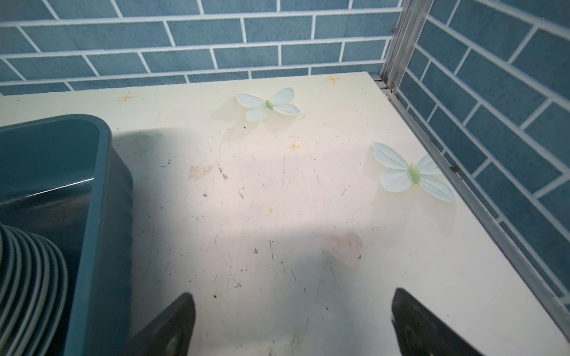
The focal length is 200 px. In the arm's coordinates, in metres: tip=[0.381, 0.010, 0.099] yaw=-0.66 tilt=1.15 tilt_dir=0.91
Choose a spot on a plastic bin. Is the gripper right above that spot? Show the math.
Plastic bin: at (66, 179)
Spot straight below the gripper: (288, 325)
Error right in the image ≈ -0.247 m
Error up in the image ≈ 0.130 m
Image right, in the arm's axes = (cos(yaw), sin(yaw)) = (cos(-0.66), sin(-0.66)) = (0.790, -0.613)
Image up, in the arm's axes = (-sin(yaw), cos(yaw)) = (0.613, 0.790)
Move = error right × image right + error up × image up = -0.247 × (0.790, -0.613) + 0.130 × (0.613, 0.790) = (-0.115, 0.254) m
Target = tip + move = (0.381, 0.010) + (-0.115, 0.254) = (0.266, 0.264) m
Length of the move = √((-0.115)² + 0.254²) = 0.279 m
Lined up (within 0.02 m)? 0.279 ≥ 0.02, so no
